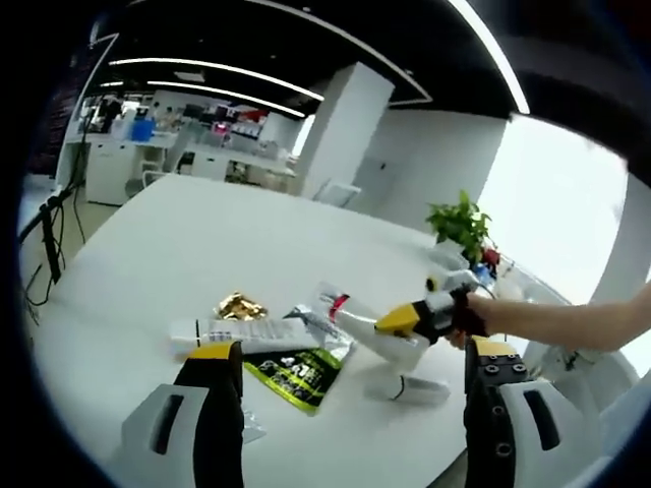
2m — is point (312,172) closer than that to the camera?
no
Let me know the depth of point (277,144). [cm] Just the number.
426.6
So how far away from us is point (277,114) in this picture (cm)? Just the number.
435.6
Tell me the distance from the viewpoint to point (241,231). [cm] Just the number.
50.2
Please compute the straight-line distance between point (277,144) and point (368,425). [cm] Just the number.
509.0
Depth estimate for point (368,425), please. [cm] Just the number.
18.6
